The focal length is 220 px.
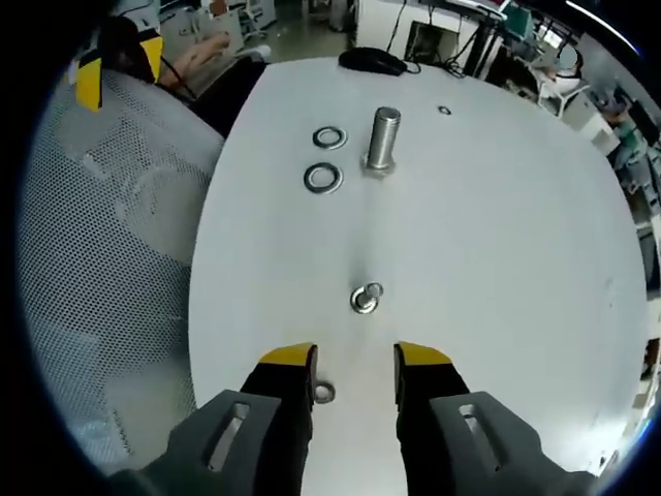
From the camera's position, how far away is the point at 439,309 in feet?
0.52

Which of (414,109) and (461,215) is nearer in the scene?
(461,215)

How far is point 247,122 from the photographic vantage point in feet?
0.74

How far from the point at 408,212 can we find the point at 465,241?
0.06 m

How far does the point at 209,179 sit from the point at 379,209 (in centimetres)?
20.8

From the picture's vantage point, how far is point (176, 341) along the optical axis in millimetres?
160

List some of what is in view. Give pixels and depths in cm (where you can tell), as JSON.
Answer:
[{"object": "small washer", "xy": [323, 392], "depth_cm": 13.7}, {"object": "short threaded stud", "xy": [366, 298], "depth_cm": 15.8}, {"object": "white table", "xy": [496, 269], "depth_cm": 16.9}, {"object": "tiny ring", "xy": [444, 110]}, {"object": "black mouse", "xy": [372, 62], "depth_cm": 24.6}, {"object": "mesh chair", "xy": [103, 258]}]

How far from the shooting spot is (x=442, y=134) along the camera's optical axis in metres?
0.22

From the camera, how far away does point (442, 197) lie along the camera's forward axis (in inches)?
7.46

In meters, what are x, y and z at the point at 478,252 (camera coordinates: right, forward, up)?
(0.120, 0.173, -0.003)

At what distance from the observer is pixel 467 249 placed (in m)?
0.17

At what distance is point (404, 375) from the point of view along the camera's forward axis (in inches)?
2.74

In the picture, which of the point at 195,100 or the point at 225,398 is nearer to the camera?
the point at 225,398

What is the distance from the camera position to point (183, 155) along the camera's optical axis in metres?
0.18

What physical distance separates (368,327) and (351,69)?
36.9 centimetres

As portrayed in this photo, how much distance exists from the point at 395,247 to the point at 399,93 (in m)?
0.23

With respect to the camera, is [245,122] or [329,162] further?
[245,122]

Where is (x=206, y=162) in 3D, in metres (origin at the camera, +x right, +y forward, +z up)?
(-0.172, 0.213, 0.106)
